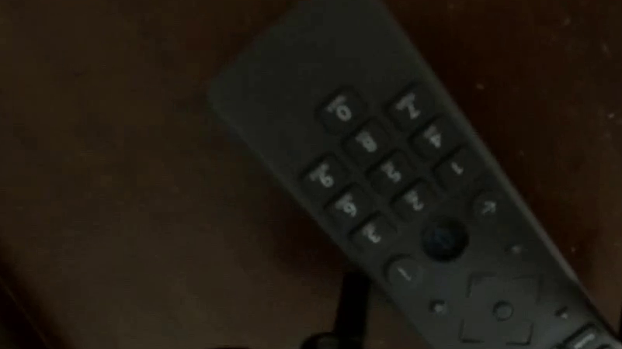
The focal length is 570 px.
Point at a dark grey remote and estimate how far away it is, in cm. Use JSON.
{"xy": [331, 99], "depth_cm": 13.0}
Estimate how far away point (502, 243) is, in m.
0.14
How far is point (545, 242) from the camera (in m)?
0.15
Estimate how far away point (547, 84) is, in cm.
15.8
